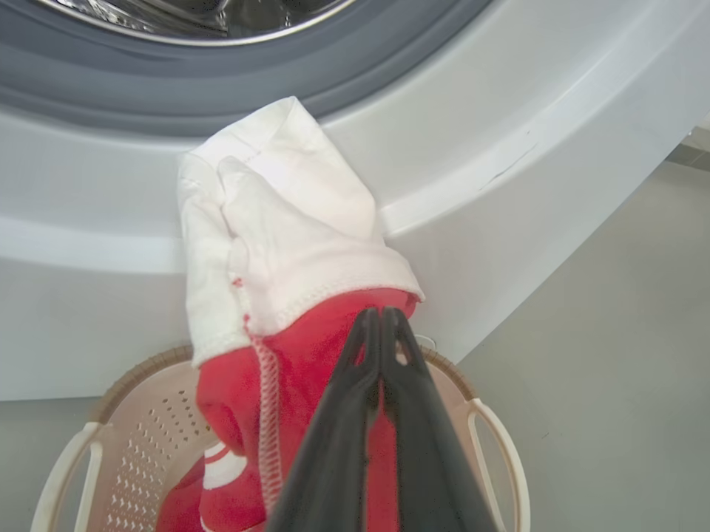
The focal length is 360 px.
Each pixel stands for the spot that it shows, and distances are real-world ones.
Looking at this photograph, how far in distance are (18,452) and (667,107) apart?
1.731 ft

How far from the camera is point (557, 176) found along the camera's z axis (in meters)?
0.186

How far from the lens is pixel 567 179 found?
7.30 inches

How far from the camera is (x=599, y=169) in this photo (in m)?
0.180

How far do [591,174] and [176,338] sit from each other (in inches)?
12.32

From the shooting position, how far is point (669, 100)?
0.503 ft

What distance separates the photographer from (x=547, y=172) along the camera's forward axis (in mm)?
185

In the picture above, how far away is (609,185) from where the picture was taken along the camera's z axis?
184 mm

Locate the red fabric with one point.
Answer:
(308, 355)

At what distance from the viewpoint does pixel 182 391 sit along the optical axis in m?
0.282

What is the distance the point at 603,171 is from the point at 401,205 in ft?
0.366

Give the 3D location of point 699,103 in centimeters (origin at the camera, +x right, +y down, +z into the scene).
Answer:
(16.1, -7.7, 15.2)

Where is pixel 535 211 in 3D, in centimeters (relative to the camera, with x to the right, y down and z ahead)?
(10.4, -3.2, 20.0)

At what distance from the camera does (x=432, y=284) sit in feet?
0.797
